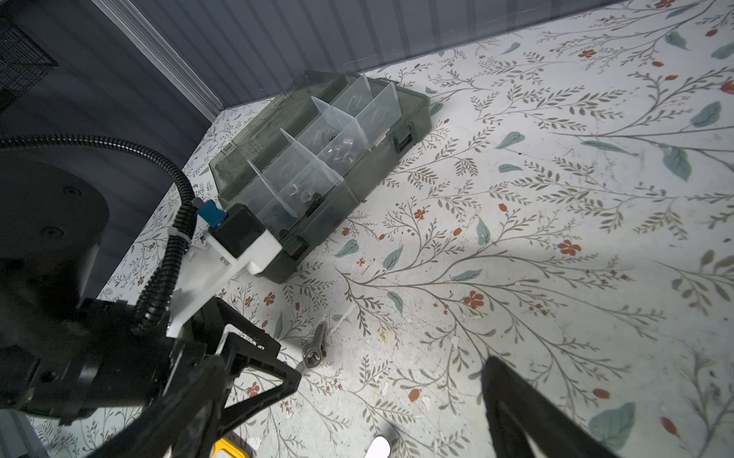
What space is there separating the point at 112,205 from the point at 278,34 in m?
0.534

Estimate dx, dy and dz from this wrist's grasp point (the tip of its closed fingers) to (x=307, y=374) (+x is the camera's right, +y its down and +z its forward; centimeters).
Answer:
(-4.7, 9.7, 17.3)

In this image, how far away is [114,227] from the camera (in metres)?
0.613

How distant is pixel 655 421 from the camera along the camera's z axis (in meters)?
0.161

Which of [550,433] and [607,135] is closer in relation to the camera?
[550,433]

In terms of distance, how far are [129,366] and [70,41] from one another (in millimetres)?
737

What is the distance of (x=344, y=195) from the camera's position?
319 mm

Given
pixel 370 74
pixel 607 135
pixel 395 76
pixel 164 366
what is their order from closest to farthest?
pixel 164 366, pixel 607 135, pixel 395 76, pixel 370 74

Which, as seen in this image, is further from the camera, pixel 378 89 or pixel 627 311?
pixel 378 89

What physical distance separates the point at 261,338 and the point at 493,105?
37.6 centimetres

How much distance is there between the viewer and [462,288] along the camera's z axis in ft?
0.803

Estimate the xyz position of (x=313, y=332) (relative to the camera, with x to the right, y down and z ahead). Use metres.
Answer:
(-0.045, 0.114, 0.288)

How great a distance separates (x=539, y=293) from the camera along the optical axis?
217 mm

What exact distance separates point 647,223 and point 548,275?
0.276 feet

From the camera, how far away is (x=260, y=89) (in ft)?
2.287

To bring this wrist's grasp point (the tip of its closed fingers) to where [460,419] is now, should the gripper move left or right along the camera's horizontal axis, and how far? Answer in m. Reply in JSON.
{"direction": "right", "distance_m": 0.085}

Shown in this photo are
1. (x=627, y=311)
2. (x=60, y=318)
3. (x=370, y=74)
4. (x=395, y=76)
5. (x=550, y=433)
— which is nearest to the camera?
(x=550, y=433)

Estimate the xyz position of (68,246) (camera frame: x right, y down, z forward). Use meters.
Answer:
(-0.121, 0.009, 0.109)

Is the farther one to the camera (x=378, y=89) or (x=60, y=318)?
(x=378, y=89)

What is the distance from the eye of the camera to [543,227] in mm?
241

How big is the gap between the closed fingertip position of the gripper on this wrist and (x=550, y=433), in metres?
0.059

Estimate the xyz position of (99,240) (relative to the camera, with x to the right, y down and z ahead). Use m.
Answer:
(-0.122, 0.008, 0.123)

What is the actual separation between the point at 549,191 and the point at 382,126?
22.5cm

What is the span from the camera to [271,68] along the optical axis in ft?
2.064

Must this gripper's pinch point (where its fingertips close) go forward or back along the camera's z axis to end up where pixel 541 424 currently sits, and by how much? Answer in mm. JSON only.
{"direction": "back", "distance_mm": 26}

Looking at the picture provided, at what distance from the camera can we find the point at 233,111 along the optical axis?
0.704m

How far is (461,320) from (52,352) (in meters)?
0.275
